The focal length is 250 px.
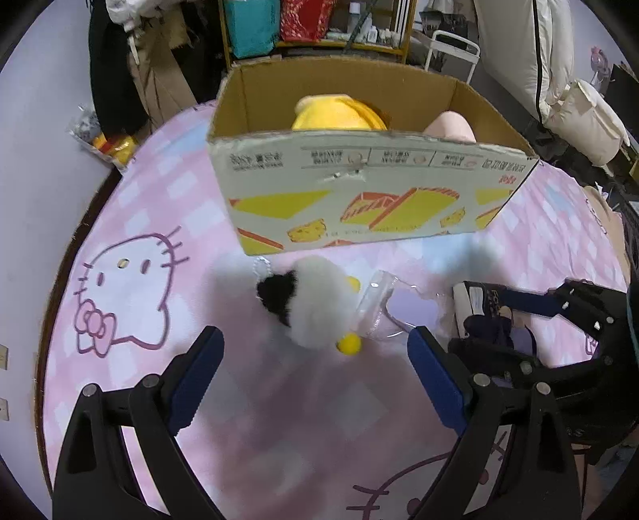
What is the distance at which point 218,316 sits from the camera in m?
0.175

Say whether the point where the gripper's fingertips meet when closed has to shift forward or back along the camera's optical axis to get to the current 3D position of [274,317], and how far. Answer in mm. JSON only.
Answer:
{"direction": "forward", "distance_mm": 47}

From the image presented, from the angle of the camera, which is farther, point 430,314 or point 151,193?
point 151,193

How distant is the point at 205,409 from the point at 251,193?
0.152m

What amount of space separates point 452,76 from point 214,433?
1.355m

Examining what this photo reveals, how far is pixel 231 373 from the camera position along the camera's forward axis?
6.16 inches

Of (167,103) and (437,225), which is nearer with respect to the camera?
(437,225)

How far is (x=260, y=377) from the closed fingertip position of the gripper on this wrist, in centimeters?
6.7

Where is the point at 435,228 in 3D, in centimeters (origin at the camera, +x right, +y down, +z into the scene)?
(10.7, -2.9, 20.2)

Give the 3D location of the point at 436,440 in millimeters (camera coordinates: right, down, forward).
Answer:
(93, 138, 135)

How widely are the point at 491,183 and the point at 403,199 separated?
0.263 feet

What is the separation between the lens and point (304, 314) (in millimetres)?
147

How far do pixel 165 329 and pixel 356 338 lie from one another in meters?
0.150

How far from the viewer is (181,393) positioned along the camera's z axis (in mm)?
65

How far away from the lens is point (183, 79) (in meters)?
0.636

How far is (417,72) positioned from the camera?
186mm

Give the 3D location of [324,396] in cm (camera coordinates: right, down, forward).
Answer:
(0.6, 9.6, 15.5)

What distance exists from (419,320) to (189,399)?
160 millimetres

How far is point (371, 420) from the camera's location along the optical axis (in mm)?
147

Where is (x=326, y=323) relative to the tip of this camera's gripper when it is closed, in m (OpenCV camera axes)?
(0.006, 0.004, 0.019)

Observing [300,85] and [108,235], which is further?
[108,235]

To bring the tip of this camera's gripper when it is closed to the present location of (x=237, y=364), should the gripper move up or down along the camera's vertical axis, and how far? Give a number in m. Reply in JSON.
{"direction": "down", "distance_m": 0.040}

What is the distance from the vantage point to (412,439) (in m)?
0.137

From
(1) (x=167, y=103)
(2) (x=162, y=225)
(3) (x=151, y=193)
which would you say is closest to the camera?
(2) (x=162, y=225)

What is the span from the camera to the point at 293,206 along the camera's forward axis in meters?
0.149

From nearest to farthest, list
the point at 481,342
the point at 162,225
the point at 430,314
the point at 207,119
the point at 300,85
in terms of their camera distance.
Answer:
the point at 481,342 < the point at 430,314 < the point at 300,85 < the point at 162,225 < the point at 207,119

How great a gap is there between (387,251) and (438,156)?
10.1cm
